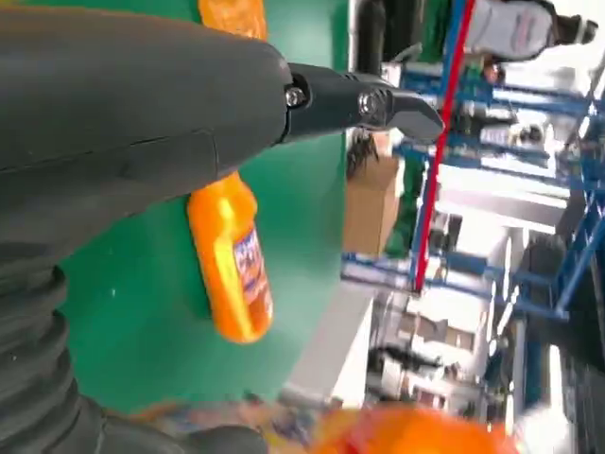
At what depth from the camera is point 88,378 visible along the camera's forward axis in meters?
0.386

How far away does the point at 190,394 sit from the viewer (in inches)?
22.19

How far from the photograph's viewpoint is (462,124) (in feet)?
10.796

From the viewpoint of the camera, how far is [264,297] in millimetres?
535

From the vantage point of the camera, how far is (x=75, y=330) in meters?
0.359
